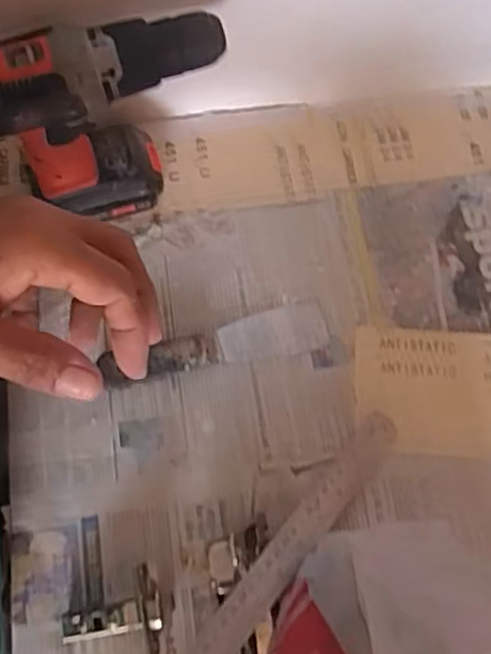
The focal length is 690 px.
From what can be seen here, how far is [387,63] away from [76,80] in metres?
0.318

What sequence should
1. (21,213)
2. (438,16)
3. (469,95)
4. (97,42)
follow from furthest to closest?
(469,95) → (438,16) → (97,42) → (21,213)

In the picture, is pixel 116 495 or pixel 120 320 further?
pixel 116 495

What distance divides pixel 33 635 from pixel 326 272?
0.367 metres

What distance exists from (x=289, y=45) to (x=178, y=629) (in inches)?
18.75

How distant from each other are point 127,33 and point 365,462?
0.389 m

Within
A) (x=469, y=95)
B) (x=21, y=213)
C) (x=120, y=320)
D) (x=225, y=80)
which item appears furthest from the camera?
(x=469, y=95)

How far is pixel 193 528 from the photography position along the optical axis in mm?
579

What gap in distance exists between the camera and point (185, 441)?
1.949ft

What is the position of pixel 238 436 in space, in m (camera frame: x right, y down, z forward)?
(-0.007, 0.086, 0.599)

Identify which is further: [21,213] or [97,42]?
[97,42]

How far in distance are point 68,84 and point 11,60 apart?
1.51 inches

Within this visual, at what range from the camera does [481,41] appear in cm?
57.1

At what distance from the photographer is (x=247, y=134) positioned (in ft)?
2.112

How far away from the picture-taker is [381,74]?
2.034ft

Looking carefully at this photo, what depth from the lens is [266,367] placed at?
61.0 centimetres

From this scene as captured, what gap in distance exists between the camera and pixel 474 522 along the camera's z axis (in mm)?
602

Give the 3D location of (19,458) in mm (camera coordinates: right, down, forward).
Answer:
(-186, 102, 583)

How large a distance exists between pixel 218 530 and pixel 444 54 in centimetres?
45.1

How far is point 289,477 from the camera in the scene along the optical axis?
0.593 metres

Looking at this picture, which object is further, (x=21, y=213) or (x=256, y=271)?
(x=256, y=271)

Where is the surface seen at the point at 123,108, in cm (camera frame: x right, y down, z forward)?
(-11.7, -20.9, 62.0)

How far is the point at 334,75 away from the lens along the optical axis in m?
0.617
